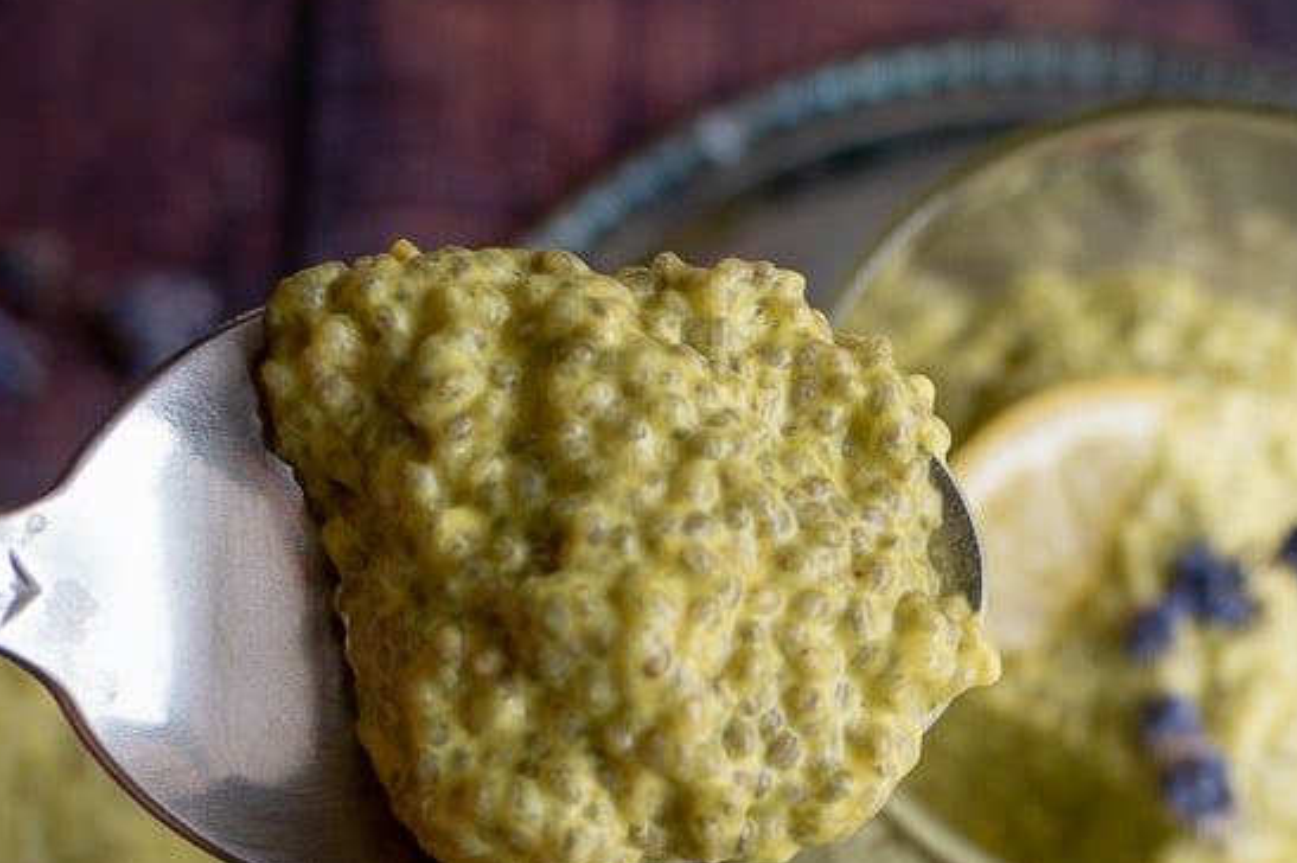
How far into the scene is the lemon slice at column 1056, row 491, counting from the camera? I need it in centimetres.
29.5
